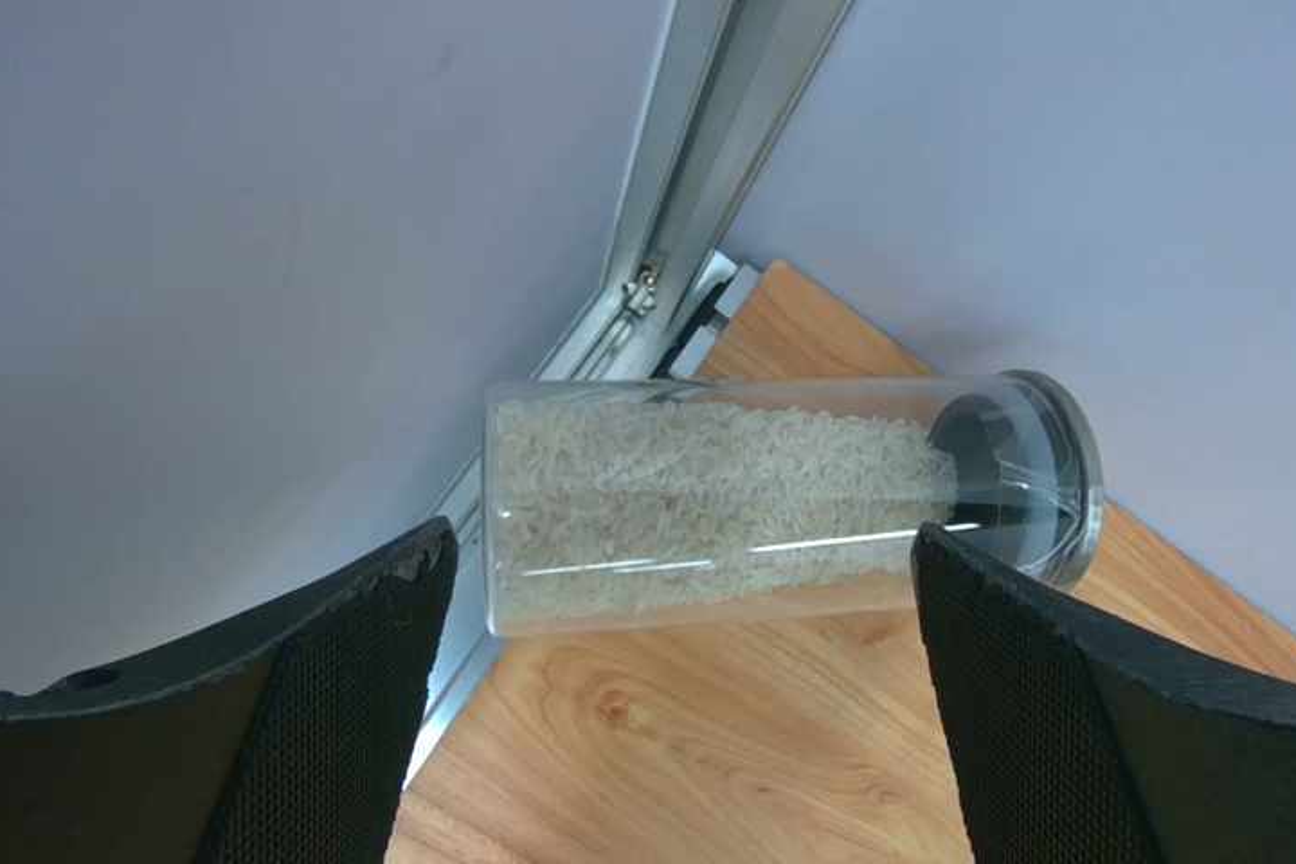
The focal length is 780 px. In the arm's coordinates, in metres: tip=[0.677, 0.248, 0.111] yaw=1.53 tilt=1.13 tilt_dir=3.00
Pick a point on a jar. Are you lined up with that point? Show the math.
Jar: pixel (699, 503)
Going straight down, the gripper lands at: (633, 561)
Error right in the image ≈ 0.017 m
Error up in the image ≈ 0.017 m
Image right, in the arm's axes = (cos(yaw), sin(yaw)) = (cos(1.53), sin(1.53)) = (0.041, 0.999)
Image up, in the arm's axes = (-sin(yaw), cos(yaw)) = (-0.999, 0.041)
Move = error right × image right + error up × image up = 0.017 × (0.041, 0.999) + 0.017 × (-0.999, 0.041) = (-0.016, 0.018) m
Goal = tip + move = (0.677, 0.248) + (-0.016, 0.018) = (0.661, 0.266) m
Distance to move = √((-0.016)² + 0.018²) = 0.024 m
Lined up (within 0.02 m)? 0.024 ≥ 0.02, so no
